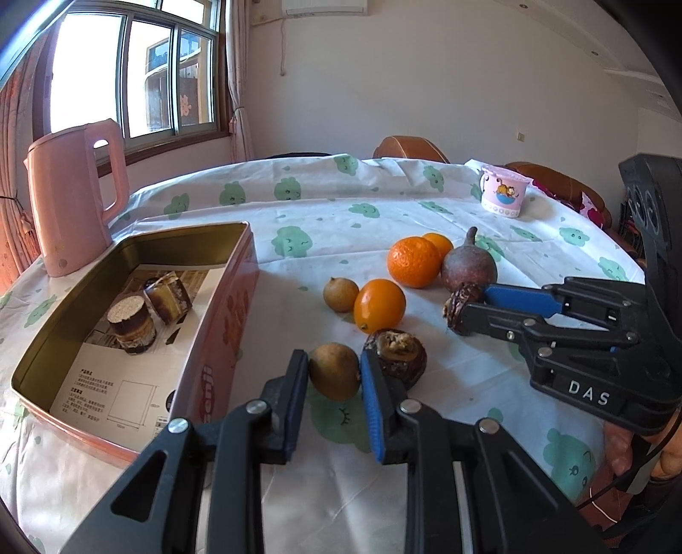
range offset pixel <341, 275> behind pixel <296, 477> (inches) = 5.2
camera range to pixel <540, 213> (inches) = 15.4
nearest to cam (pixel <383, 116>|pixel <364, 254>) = pixel <364, 254>
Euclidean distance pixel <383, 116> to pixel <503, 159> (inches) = 53.7
